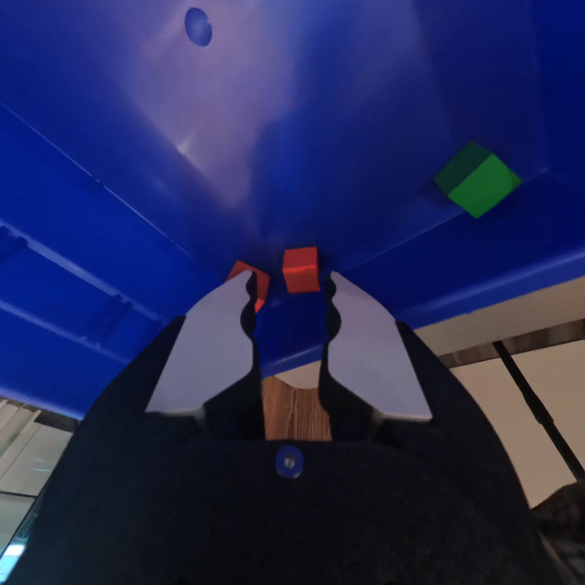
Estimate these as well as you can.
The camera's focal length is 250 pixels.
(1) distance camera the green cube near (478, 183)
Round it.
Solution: ~10 centimetres
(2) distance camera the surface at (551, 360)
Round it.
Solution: ~136 centimetres
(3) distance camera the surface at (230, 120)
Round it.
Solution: ~11 centimetres
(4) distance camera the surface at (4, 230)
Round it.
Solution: ~10 centimetres
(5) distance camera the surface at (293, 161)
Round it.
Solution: ~12 centimetres
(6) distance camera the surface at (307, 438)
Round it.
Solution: ~38 centimetres
